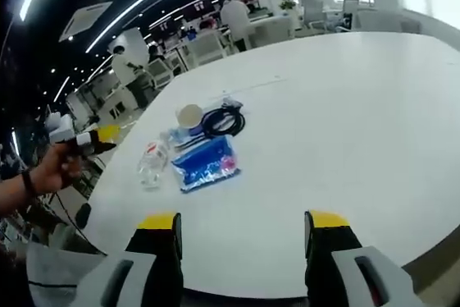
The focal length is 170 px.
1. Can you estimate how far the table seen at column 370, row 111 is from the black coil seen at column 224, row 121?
36.8cm
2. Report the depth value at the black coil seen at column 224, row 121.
45.7cm
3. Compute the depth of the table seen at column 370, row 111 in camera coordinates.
31.1cm
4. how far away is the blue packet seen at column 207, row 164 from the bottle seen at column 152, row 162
15.7cm
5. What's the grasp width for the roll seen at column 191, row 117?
7.1cm
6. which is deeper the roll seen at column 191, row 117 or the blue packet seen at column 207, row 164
The roll
